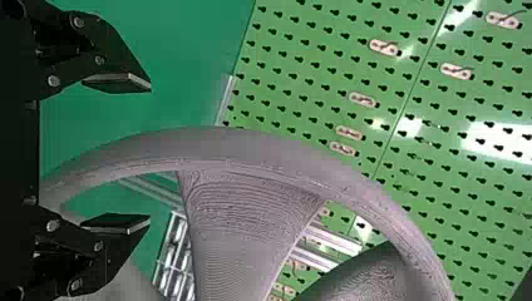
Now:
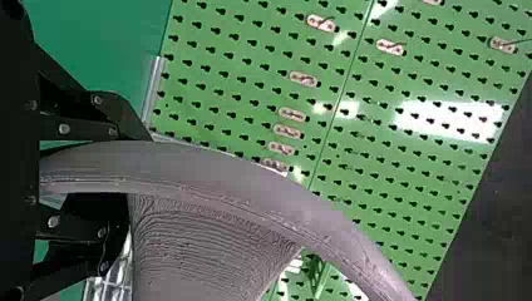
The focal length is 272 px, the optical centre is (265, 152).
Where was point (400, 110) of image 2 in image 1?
[464, 135]
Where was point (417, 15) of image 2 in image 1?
[488, 39]
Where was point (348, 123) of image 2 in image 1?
[405, 144]
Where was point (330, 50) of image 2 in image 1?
[391, 73]
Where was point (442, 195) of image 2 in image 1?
[510, 228]
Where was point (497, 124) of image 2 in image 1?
out of view
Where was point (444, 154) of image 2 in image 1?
[514, 184]
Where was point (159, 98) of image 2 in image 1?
[229, 111]
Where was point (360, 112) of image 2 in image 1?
[419, 134]
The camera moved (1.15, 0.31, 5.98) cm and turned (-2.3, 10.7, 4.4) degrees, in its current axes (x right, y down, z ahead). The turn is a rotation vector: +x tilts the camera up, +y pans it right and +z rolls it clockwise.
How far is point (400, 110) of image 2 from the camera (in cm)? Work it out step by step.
In image 1: (464, 135)
Lens distortion: small
With the camera's turn undone = (464, 135) rotated by (2.3, -10.7, -4.4) degrees = (393, 115)
Disparity in x = 393 - 400 = -7 px, too small to triangulate
Depth ~ 73.5 cm
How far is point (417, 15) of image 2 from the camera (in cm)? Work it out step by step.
In image 1: (488, 39)
Lens distortion: small
With the camera's turn undone = (488, 39) rotated by (2.3, -10.7, -4.4) degrees = (408, 27)
Disparity in y = 27 - 15 = 12 px
Pixels from centre = 27 - 152 = -125 px
Depth = (focal length * move down - pixels from centre * move ahead) / disparity = (272 * 0.31 - (-125) * 5.98) / 12 = (84.32 - (-747.5)) / 12 = 831.82 / 12 = 69.3 cm
